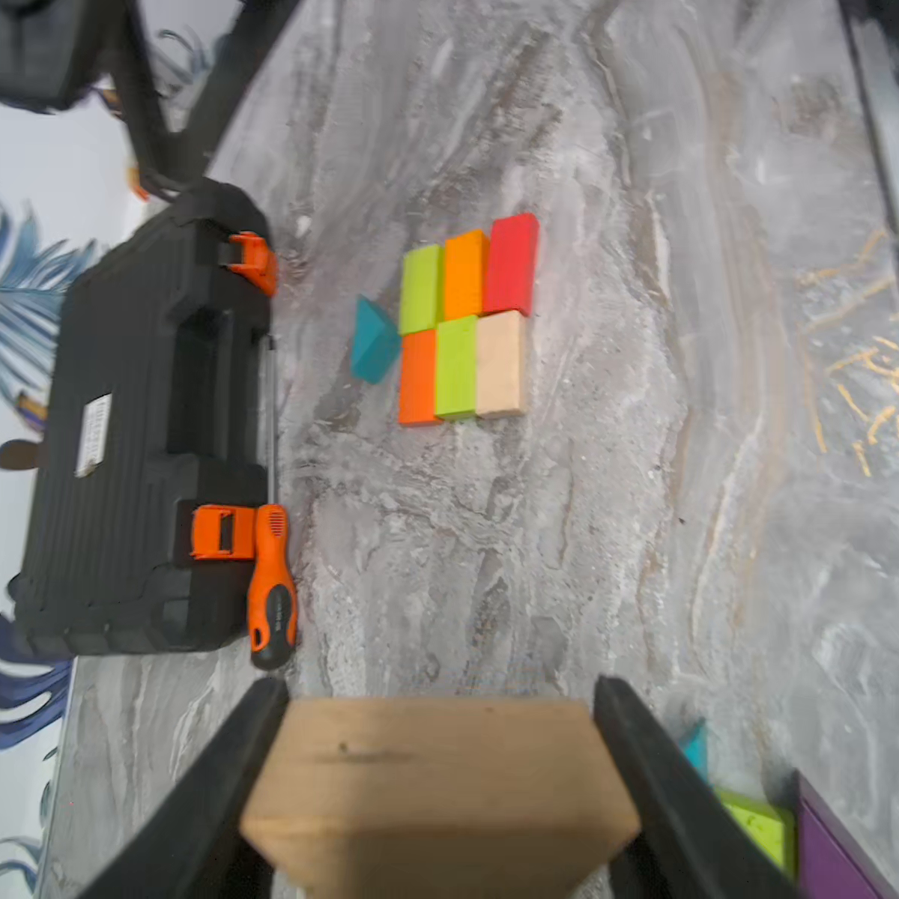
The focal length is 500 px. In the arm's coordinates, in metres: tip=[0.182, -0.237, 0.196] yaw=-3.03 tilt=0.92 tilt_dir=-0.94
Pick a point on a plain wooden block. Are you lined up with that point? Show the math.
Plain wooden block: pixel (437, 784)
Going straight down, the gripper lands at: (447, 709)
Offset right in the image ≈ 0.016 m
Offset up in the image ≈ -0.003 m
Image right, in the arm's axes = (cos(yaw), sin(yaw)) = (cos(-3.03), sin(-3.03)) = (-0.994, -0.111)
Image up, in the arm's axes = (-sin(yaw), cos(yaw)) = (0.111, -0.994)
Move = offset right × image right + offset up × image up = 0.016 × (-0.994, -0.111) + (-0.003) × (0.111, -0.994) = (-0.016, 0.001) m
Goal = tip + move = (0.182, -0.237) + (-0.016, 0.001) = (0.166, -0.236) m
Distance to move = √((-0.016)² + 0.001²) = 0.016 m
Lined up (within 0.02 m)? 0.016 < 0.02, so yes
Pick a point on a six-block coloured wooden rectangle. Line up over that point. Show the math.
Six-block coloured wooden rectangle: pixel (464, 327)
Going straight down, the gripper lands at: (447, 709)
Offset right in the image ≈ -0.092 m, after correcting for the viewing angle (in raw pixels, the point is right of the landing spot)
Offset up in the image ≈ 0.171 m
Image right, in the arm's axes = (cos(yaw), sin(yaw)) = (cos(-3.03), sin(-3.03)) = (-0.994, -0.111)
Image up, in the arm's axes = (-sin(yaw), cos(yaw)) = (0.111, -0.994)
Move = offset right × image right + offset up × image up = -0.092 × (-0.994, -0.111) + 0.171 × (0.111, -0.994) = (0.110, -0.160) m
Goal = tip + move = (0.182, -0.237) + (0.110, -0.160) = (0.292, -0.397) m
Distance to move = √(0.110² + (-0.160)²) = 0.194 m
Lined up to begin with (within 0.02 m)? 0.194 ≥ 0.02, so no
